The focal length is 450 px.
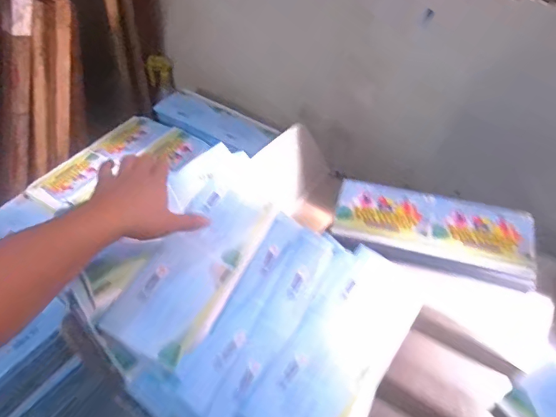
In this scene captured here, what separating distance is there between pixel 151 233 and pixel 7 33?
25.71 inches

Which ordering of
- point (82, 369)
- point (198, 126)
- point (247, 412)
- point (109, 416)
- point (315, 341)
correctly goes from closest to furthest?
point (247, 412)
point (315, 341)
point (82, 369)
point (109, 416)
point (198, 126)

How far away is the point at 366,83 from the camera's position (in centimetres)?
94.5

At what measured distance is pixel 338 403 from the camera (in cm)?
52.1

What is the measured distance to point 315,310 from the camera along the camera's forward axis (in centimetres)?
59.9

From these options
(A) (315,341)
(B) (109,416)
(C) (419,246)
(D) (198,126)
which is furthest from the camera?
(D) (198,126)

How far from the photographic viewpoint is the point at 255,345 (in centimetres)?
55.7

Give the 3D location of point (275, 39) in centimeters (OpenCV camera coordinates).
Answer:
(-0.7, -43.7, 115.7)

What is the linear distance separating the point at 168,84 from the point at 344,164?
0.582 metres

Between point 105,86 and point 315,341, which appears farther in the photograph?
point 105,86

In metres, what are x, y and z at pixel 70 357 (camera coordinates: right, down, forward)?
(-0.348, 0.250, 0.751)

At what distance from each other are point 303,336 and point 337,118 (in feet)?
1.914

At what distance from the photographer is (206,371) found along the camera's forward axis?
53.1cm

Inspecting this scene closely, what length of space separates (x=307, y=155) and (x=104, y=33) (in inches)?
22.88

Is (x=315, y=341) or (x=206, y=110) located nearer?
(x=315, y=341)

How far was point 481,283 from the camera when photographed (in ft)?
2.165

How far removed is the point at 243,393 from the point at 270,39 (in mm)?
915

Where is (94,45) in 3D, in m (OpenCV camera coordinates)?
(-0.437, -0.386, 1.062)

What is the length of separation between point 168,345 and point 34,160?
0.726 m

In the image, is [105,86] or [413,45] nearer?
[413,45]

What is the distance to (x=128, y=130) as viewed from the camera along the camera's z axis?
1.083 meters

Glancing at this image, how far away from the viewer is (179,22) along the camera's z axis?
3.851 ft

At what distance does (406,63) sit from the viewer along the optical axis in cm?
88.3
